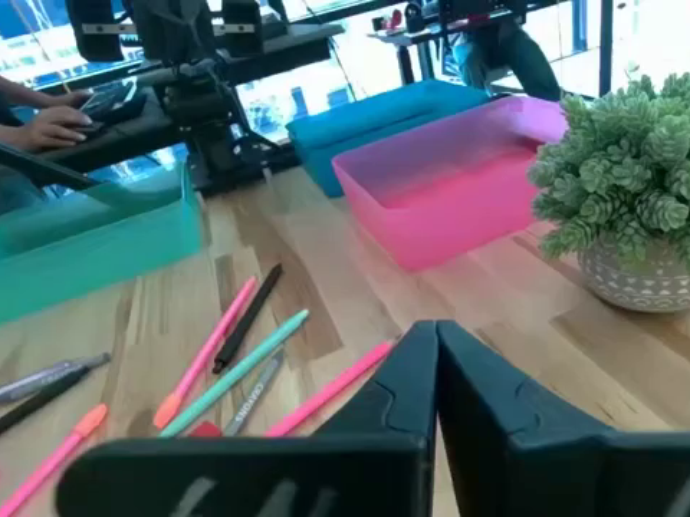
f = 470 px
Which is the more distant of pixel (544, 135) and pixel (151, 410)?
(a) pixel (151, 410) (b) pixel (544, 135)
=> (b)
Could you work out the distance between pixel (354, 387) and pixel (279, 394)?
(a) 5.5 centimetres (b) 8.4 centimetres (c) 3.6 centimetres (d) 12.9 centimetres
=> (a)
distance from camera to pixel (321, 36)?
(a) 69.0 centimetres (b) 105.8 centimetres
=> (b)
